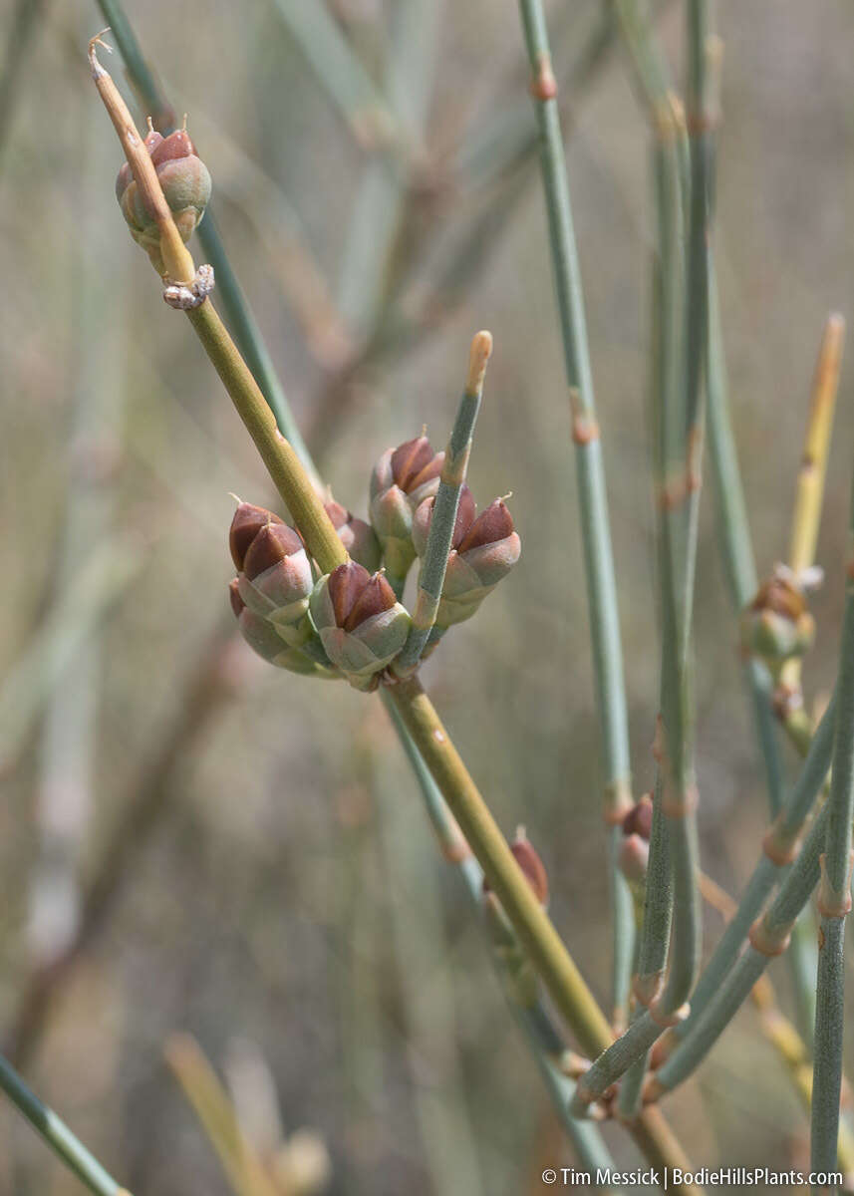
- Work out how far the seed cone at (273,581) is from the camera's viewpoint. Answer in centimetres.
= 9.5
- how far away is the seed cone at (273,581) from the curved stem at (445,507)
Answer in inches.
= 0.4
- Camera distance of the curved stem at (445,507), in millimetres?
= 91
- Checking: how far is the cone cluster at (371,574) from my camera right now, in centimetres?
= 10.1
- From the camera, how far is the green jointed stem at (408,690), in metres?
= 0.100
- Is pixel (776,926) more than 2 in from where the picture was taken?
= yes
